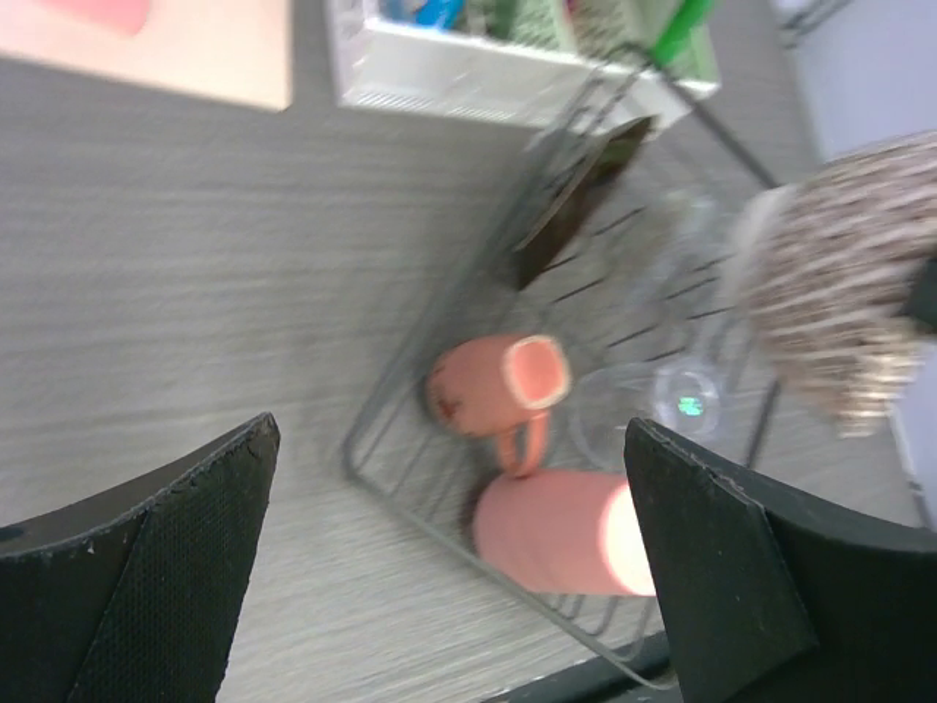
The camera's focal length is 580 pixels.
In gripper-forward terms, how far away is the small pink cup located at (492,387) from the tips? Approximately 0.12 meters.
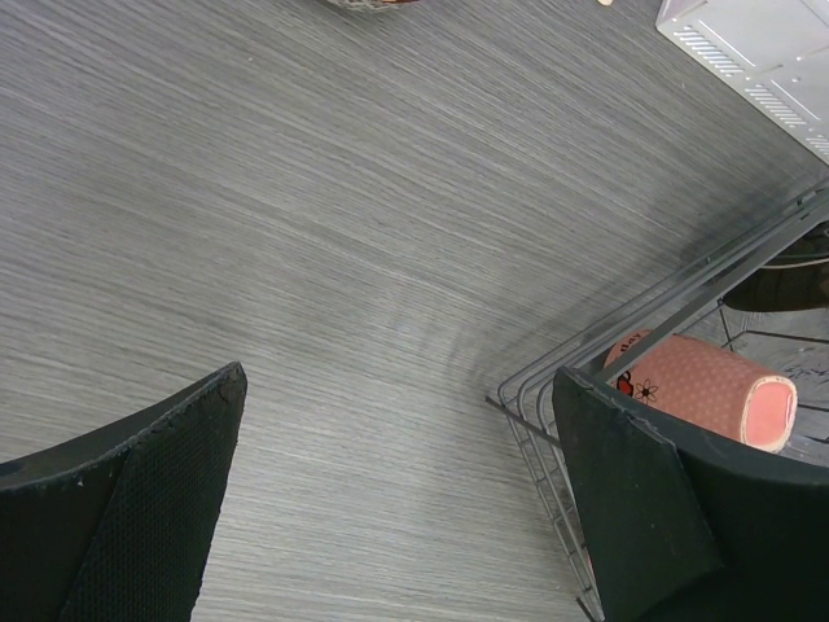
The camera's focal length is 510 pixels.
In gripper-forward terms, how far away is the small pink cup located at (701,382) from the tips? Approximately 0.06 meters.
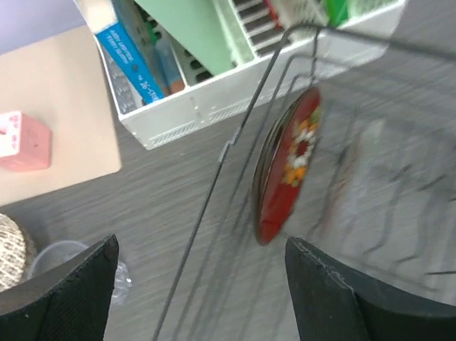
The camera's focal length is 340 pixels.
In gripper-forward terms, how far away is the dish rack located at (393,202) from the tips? Approximately 0.16 meters.
